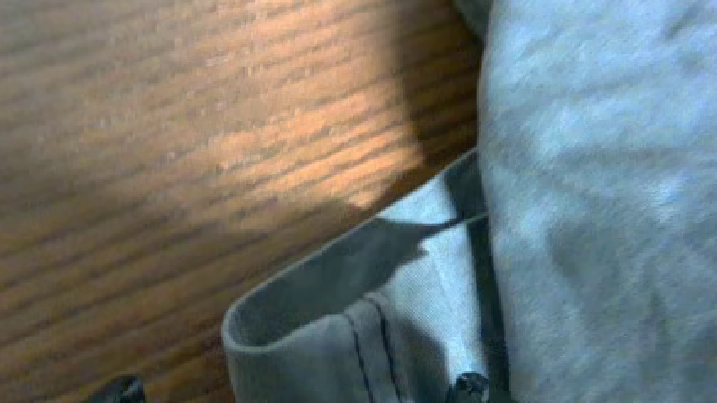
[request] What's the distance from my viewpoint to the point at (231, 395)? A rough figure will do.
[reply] 0.11 m
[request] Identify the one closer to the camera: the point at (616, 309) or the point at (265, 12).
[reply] The point at (616, 309)
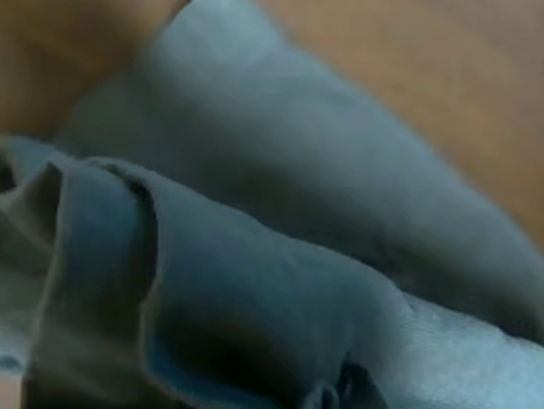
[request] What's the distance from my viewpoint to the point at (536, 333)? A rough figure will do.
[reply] 0.54 m
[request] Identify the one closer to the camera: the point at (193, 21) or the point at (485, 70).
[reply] The point at (193, 21)
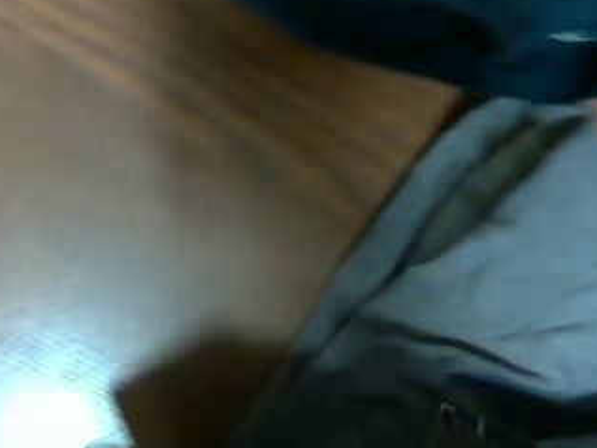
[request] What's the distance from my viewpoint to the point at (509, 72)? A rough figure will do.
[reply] 0.21 m
